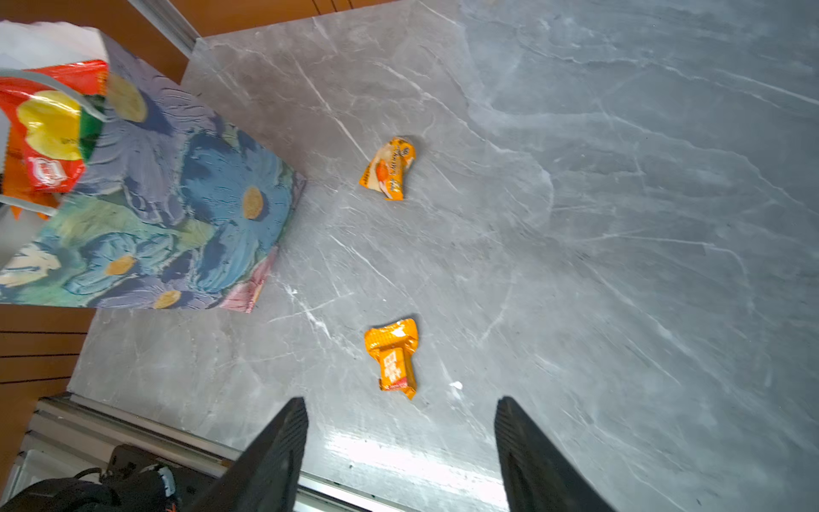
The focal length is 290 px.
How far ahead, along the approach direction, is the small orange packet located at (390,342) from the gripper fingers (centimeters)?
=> About 20.3 cm.
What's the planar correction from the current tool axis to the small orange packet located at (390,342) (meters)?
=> Move the gripper 0.014 m left and 0.161 m down.
